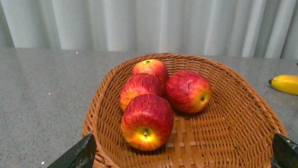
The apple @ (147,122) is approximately 62 millimetres in width.
